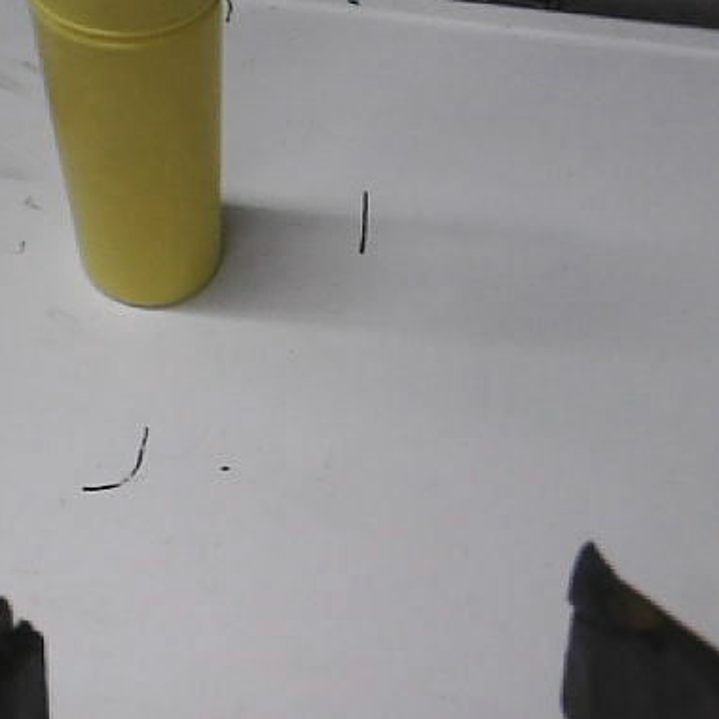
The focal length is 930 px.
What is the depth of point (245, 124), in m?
0.473
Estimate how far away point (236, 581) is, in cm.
35.3
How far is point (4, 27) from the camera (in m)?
0.495
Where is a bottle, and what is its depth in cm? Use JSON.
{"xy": [128, 35], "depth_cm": 28.4}
